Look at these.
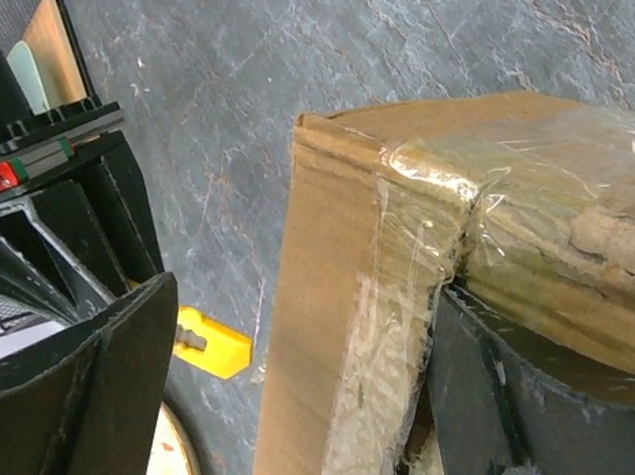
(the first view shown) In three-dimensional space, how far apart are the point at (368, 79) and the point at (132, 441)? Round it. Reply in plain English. They're about 0.23 m apart.
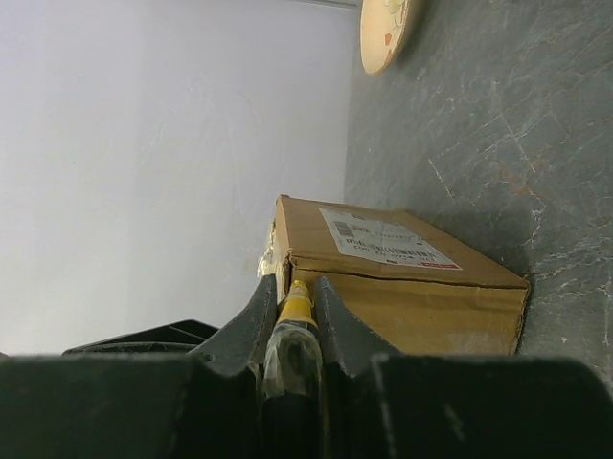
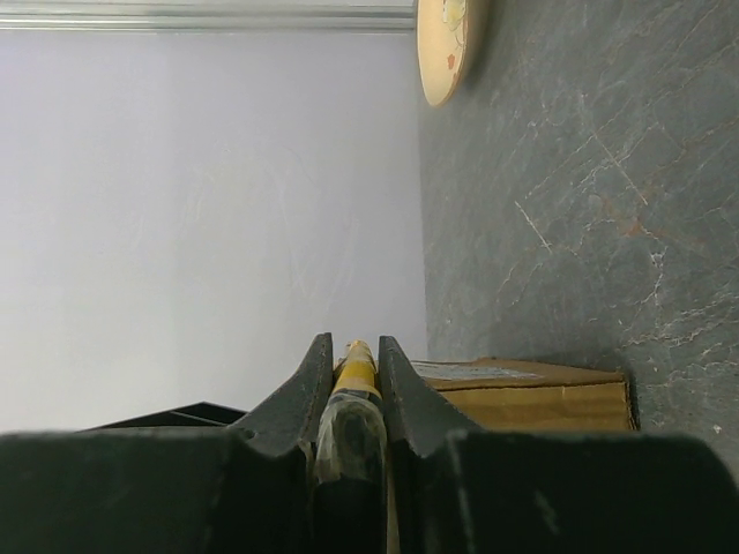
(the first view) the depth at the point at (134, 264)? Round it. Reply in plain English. 0.21 m, roughly.
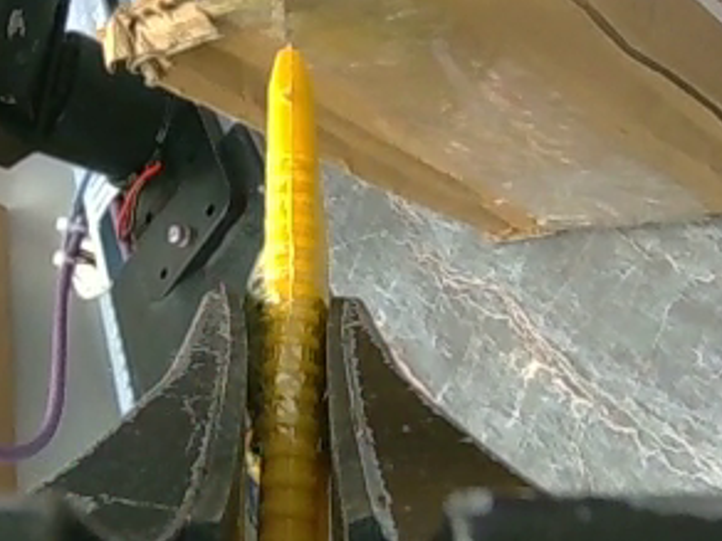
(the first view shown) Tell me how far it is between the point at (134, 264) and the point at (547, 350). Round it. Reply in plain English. ~0.16 m
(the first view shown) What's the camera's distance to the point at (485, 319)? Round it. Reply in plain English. It's roughly 0.11 m from the lens.
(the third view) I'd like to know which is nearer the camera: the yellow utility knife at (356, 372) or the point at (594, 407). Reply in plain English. That would be the yellow utility knife at (356, 372).
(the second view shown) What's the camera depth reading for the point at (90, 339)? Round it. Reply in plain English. Looks like 0.72 m.
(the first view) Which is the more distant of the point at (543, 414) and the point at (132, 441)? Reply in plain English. The point at (132, 441) is further.
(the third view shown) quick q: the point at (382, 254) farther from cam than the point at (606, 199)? Yes
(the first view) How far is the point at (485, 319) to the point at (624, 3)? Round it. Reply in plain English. 0.16 m or so.
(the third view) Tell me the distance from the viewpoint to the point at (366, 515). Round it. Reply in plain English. The camera is 0.07 m from the point at (366, 515).
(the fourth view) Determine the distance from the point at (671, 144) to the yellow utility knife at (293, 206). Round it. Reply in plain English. About 0.10 m.
